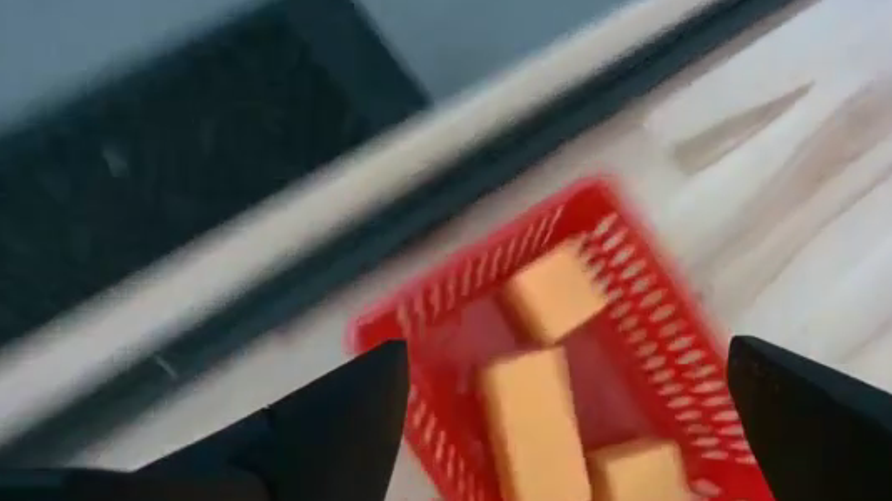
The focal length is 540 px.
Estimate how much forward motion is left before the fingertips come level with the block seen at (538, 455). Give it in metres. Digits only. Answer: 0.071
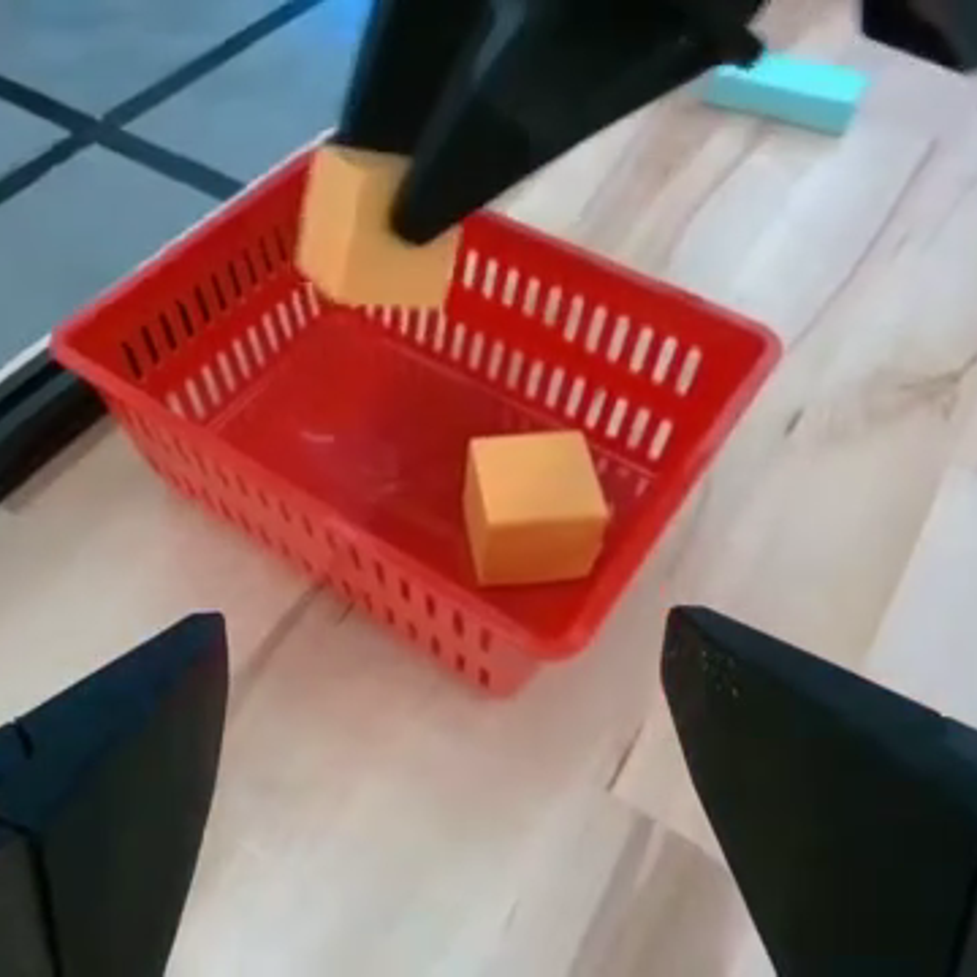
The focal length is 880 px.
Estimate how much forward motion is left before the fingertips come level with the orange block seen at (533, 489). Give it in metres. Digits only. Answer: 0.114
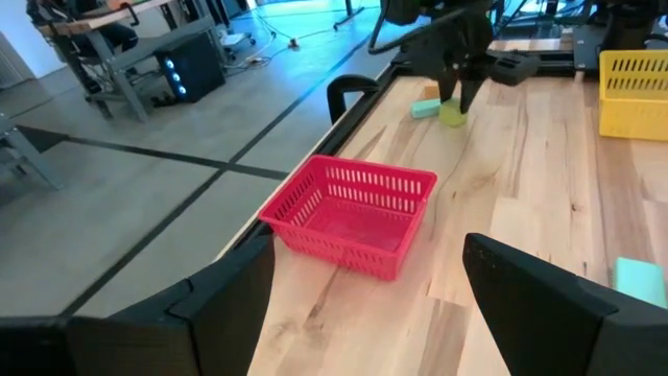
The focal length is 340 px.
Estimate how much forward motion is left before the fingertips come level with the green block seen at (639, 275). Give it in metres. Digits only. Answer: 0.129
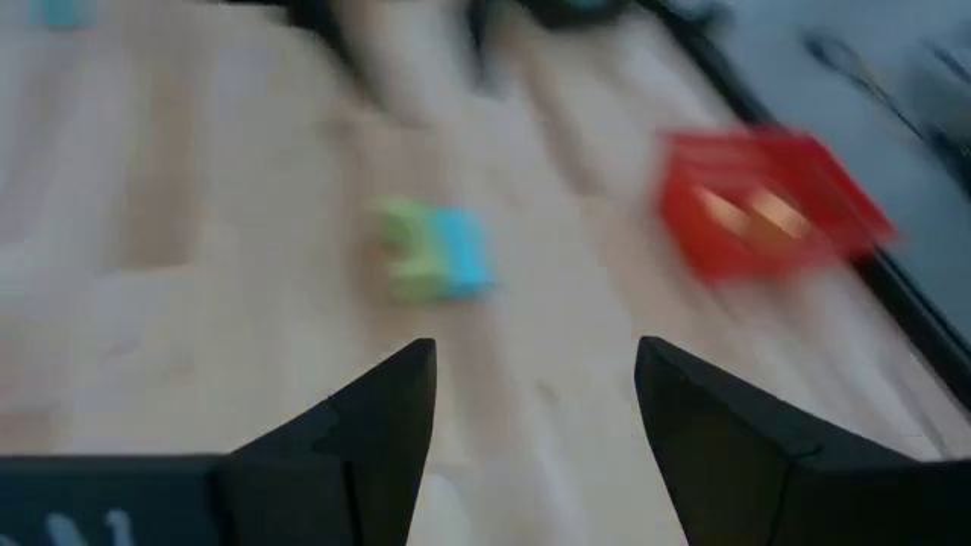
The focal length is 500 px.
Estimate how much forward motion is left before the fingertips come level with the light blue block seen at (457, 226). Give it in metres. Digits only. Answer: 0.225
